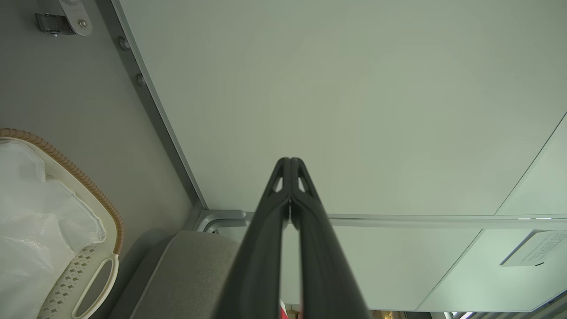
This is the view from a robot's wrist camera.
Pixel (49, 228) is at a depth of 34.8 cm.
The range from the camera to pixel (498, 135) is 54.4 cm.
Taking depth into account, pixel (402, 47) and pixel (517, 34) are 22.9 cm apart.
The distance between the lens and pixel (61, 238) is 36.8 cm.
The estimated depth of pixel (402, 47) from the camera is 46.3 cm.
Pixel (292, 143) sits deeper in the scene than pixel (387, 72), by 15.8 cm.
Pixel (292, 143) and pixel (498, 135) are 54.8 cm apart.
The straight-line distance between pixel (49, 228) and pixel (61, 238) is 3.1 cm.
